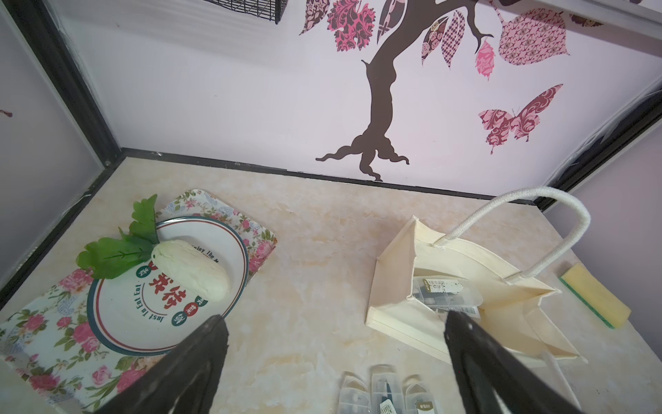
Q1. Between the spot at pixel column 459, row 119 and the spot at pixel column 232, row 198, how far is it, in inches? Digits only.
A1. 21.6

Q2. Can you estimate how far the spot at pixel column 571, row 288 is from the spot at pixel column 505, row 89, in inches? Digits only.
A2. 17.6

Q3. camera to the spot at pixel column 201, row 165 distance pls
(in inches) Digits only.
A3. 21.2

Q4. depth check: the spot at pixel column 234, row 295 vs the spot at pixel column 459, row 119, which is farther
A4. spot at pixel column 459, row 119

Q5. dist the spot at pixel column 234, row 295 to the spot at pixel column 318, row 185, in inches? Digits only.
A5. 11.7

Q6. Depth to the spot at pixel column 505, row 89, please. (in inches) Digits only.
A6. 20.3

